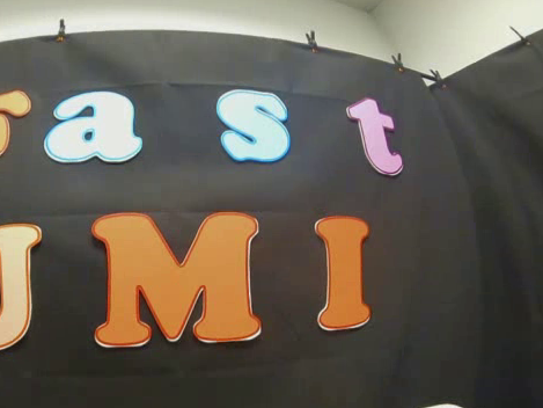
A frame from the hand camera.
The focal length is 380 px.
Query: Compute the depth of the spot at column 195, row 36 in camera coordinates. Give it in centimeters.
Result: About 97.4 cm
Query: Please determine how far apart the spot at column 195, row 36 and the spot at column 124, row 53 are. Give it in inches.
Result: About 8.6 in
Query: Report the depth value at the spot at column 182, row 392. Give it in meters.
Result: About 0.664 m
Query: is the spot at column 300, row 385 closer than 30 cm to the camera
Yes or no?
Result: No
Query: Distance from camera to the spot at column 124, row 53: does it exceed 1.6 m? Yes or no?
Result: No
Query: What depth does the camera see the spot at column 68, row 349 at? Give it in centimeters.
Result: About 60.0 cm
